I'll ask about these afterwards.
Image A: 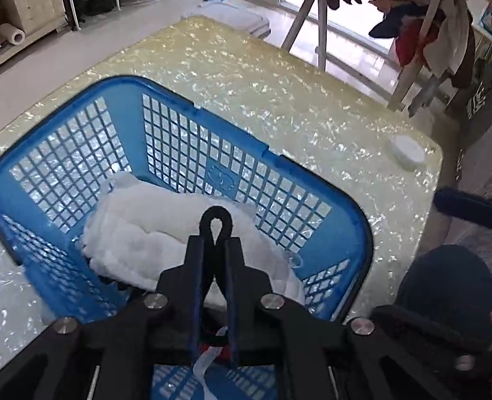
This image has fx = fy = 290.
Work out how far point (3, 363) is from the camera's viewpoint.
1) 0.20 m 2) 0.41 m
1
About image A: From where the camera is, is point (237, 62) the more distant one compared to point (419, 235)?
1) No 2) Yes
2
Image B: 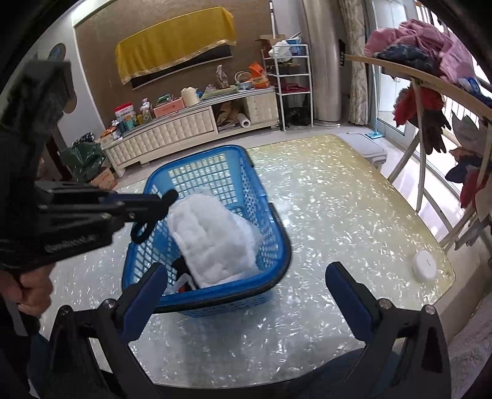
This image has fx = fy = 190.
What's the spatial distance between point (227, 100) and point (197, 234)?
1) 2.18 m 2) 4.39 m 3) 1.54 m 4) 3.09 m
3
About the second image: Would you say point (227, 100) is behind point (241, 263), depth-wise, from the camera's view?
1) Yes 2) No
1
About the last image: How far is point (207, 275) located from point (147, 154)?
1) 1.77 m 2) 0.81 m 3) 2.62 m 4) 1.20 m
1
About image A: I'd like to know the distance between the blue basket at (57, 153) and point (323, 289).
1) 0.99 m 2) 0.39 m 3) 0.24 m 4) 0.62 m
3
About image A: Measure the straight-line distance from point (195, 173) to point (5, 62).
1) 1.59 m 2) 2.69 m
1
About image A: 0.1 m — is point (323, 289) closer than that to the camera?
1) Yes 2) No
2
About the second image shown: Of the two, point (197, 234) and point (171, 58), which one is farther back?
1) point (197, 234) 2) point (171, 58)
2
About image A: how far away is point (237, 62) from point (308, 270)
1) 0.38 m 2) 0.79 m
1
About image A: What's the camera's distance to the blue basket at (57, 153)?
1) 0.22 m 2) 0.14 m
1
